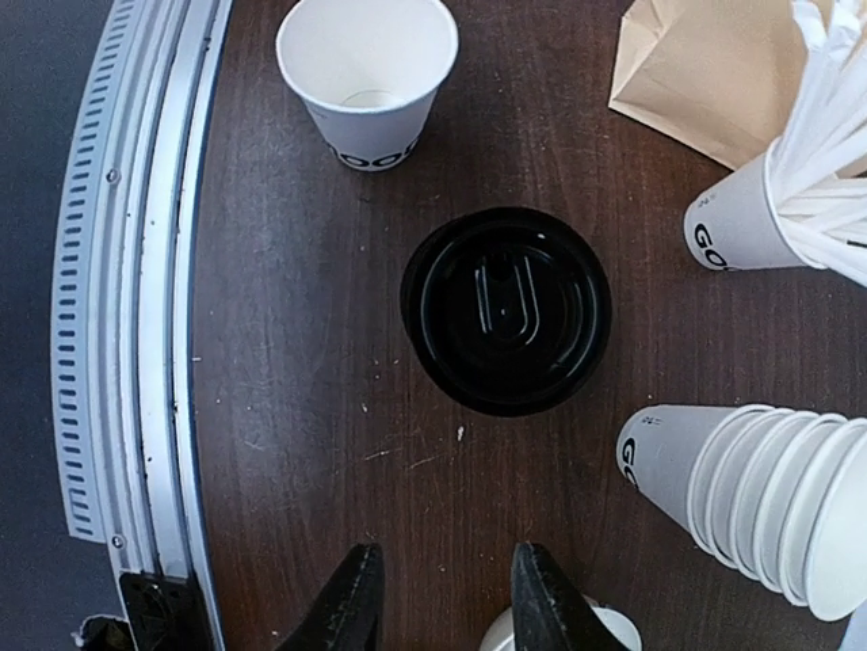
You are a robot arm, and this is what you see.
To tow the cup over to the black plastic dome lid, which way should the robot drag it, left or right? Answer in JSON.
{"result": "right"}

If this image were rotated 180 degrees, which side of the gripper would the cup be on, left or right? Answer in JSON.
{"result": "right"}

To bring the brown paper bag located at 706,68 to the middle of the view, should the viewport pan left or right? Answer in JSON.
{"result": "right"}

